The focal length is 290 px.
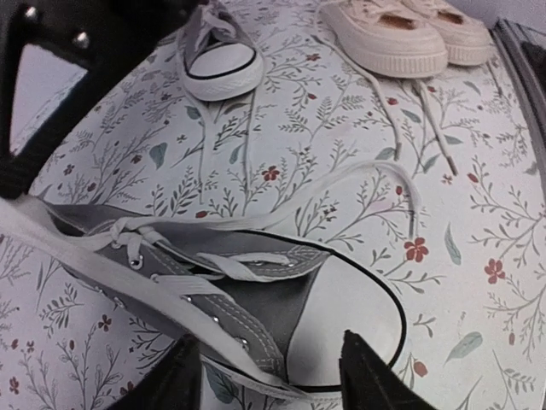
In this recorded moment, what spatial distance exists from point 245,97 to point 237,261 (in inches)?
7.97

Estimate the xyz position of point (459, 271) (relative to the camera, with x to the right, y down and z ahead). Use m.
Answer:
(0.126, 0.047, 0.163)

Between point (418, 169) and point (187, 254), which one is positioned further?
point (418, 169)

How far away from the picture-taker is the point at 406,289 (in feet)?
0.54

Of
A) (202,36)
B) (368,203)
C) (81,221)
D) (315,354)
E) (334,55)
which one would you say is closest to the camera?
(315,354)

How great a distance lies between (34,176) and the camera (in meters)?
0.08

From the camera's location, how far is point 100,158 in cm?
27.7

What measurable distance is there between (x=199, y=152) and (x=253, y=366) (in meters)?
0.19

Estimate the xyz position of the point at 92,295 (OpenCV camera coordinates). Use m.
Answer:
(-0.140, 0.074, 0.191)

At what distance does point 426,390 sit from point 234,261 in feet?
0.45

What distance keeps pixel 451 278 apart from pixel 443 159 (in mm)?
102

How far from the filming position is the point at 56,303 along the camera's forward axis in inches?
7.49

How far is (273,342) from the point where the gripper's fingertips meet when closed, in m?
0.03

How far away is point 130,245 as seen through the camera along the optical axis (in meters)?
0.13

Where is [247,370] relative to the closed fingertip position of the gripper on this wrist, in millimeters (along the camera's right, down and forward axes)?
(-10, 24, 21)

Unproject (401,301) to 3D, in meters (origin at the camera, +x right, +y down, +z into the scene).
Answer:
(0.081, 0.062, 0.161)

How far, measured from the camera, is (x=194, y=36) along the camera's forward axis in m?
0.30

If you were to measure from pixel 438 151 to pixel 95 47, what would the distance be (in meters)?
0.25

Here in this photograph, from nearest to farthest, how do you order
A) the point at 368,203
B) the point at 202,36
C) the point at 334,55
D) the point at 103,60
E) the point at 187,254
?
the point at 103,60 → the point at 187,254 → the point at 368,203 → the point at 202,36 → the point at 334,55

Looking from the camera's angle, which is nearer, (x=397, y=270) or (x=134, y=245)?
(x=134, y=245)

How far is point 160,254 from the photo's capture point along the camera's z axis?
0.13 meters

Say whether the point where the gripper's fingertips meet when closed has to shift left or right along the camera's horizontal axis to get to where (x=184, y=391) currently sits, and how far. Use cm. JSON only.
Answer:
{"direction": "left", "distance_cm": 2.8}

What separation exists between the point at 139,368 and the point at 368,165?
0.22m

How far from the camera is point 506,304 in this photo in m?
0.14

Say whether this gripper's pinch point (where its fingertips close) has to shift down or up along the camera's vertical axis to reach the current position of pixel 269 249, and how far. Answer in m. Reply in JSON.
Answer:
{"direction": "up", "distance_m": 0.026}

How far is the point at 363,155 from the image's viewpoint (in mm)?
226
